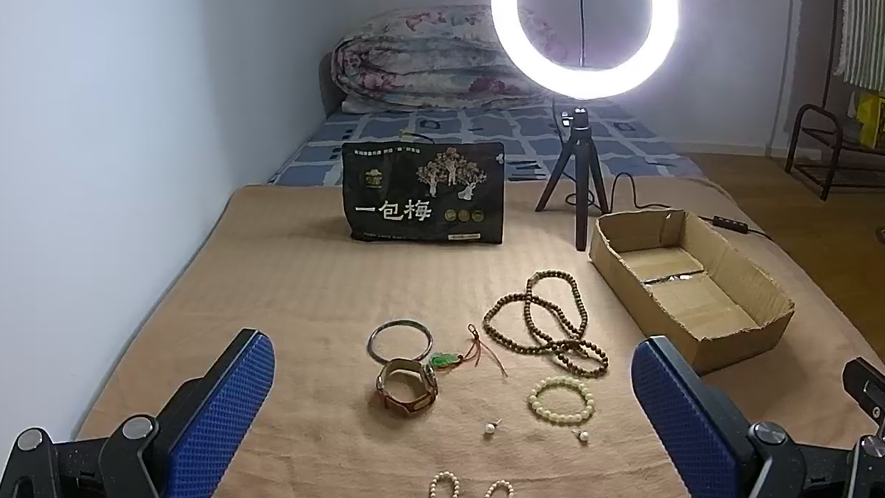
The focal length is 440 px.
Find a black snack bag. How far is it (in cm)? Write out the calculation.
Pixel: (416, 192)
Edges: (343, 190), (503, 193)
Span in the image = √((503 - 343)² + (193 - 190)²) = 160 px
Actual span ≈ 23.3 cm
Depth = focal length · actual span / span in the image = 440 · 23.3 / 160 = 64.1 cm
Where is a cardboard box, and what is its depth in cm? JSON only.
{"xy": [685, 285], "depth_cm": 52.1}
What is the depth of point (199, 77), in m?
0.621
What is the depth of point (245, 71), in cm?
79.4
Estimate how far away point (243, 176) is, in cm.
81.1
